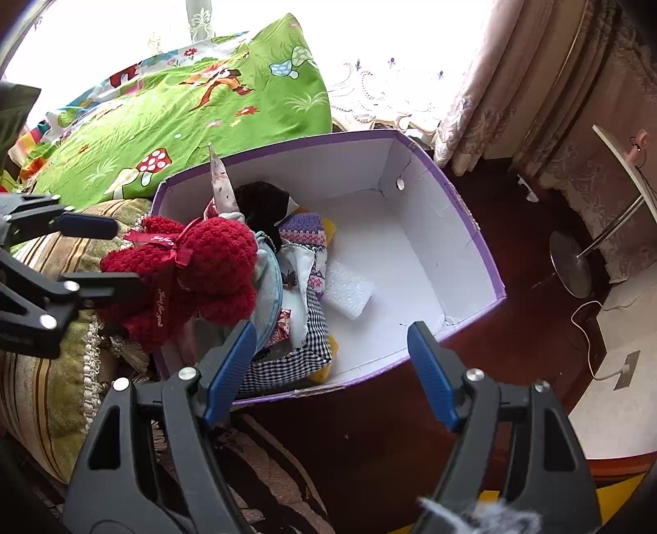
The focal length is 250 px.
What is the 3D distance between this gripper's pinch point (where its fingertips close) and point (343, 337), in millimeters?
160

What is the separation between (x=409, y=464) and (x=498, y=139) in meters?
1.45

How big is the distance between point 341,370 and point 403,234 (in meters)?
0.20

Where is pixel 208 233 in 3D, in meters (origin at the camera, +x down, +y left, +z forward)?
(-0.014, 0.076, 0.142)

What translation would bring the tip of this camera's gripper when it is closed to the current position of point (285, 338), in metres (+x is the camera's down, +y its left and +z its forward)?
(0.030, 0.039, 0.063)

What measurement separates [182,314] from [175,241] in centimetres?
4.9

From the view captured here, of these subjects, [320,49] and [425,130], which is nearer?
[320,49]

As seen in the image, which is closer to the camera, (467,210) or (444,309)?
(467,210)

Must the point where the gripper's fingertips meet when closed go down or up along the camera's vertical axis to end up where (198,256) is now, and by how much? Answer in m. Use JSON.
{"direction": "up", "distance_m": 0.036}

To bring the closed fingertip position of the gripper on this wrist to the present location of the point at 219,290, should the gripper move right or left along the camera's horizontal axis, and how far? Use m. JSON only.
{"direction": "left", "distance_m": 0.071}

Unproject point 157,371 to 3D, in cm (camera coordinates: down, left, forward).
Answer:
(9.1, 13.8, 14.7)

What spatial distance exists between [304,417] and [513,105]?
143.0 cm

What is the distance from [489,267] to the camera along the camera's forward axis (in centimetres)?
21.1

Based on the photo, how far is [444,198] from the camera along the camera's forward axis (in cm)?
26.1

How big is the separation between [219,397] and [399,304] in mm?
264

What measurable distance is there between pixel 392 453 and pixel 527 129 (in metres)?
1.66

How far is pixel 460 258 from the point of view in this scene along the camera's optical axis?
253mm

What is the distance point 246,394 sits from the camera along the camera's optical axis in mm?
187

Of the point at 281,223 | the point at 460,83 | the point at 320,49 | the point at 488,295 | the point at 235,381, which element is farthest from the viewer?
the point at 460,83

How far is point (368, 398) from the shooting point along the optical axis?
0.70 m

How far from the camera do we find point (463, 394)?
0.07m

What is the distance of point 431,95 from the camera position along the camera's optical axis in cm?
91.0

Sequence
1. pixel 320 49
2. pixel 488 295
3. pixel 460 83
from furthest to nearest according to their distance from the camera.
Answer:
pixel 460 83 > pixel 320 49 > pixel 488 295

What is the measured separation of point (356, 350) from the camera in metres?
0.27

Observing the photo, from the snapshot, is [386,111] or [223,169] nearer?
[223,169]

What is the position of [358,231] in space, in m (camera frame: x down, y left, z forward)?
(-0.034, -0.035, 0.349)

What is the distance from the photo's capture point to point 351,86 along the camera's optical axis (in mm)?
791
